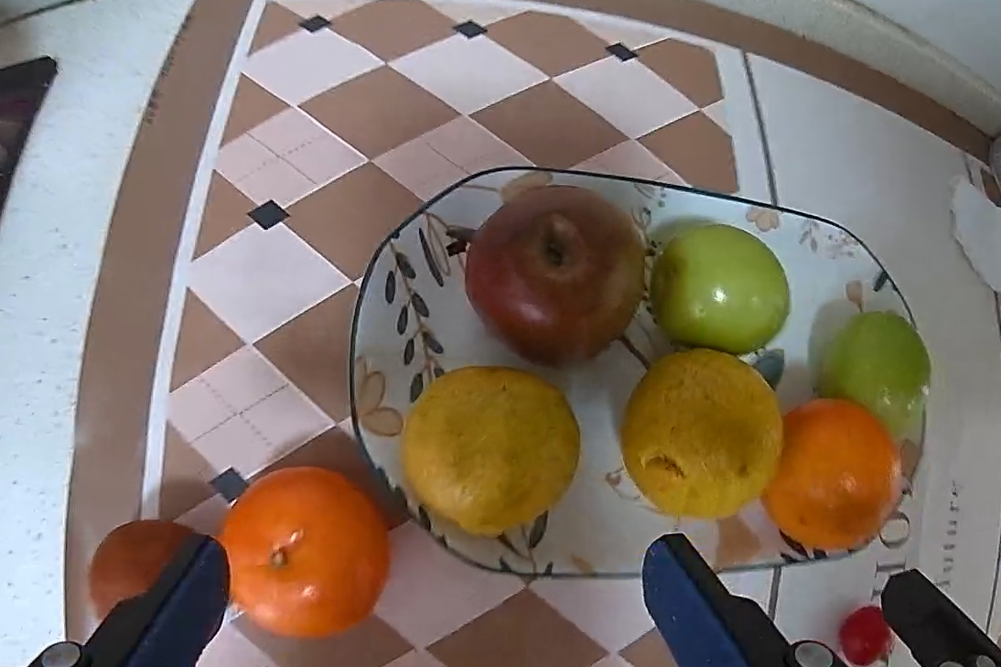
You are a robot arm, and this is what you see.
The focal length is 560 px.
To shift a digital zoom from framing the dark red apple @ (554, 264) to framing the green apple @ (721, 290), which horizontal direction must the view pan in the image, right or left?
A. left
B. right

B. right

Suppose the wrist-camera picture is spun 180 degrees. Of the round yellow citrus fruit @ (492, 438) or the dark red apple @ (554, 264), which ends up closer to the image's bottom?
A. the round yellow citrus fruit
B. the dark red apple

B. the dark red apple

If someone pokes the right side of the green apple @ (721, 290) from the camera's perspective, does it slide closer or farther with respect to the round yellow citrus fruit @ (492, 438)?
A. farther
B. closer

B. closer

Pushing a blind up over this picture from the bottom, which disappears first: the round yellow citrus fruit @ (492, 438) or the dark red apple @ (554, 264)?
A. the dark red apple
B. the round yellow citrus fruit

B. the round yellow citrus fruit

